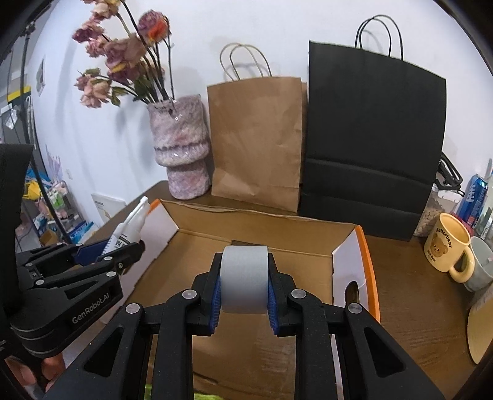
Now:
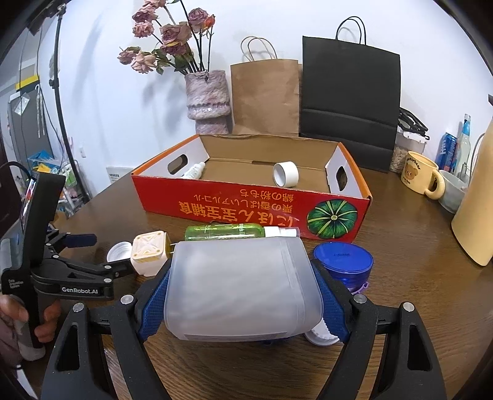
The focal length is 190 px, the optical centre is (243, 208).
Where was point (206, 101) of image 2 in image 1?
[173, 143]
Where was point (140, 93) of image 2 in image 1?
[113, 120]
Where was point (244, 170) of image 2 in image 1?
hidden
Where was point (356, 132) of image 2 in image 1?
[378, 192]
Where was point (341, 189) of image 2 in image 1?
hidden
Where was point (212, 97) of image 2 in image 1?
[181, 136]
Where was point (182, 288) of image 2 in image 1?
out of view
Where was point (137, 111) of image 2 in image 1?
[112, 139]
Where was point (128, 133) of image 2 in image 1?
[106, 163]
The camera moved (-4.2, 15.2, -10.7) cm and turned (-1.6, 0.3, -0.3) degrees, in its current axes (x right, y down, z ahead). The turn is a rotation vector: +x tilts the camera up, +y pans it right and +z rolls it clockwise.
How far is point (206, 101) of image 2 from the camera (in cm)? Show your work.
In image 1: (173, 143)
Lens distortion: too large to triangulate
Depth ≈ 45.5 cm
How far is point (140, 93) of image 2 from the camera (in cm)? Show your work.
In image 1: (113, 120)
Lens distortion: too large to triangulate
Depth ≈ 62.8 cm
